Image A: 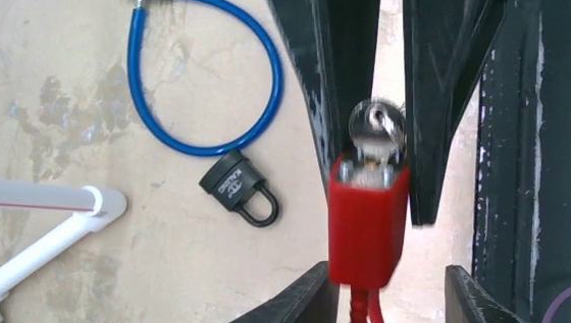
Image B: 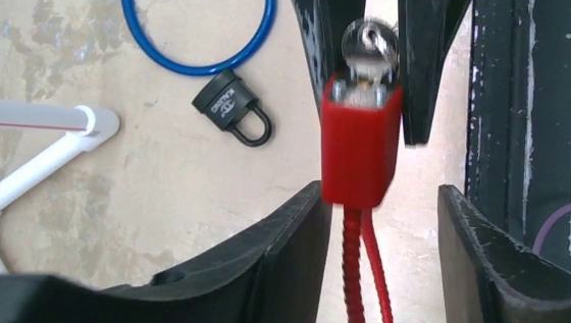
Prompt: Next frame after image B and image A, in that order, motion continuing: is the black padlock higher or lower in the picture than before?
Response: lower

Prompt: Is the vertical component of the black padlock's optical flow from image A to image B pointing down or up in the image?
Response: up

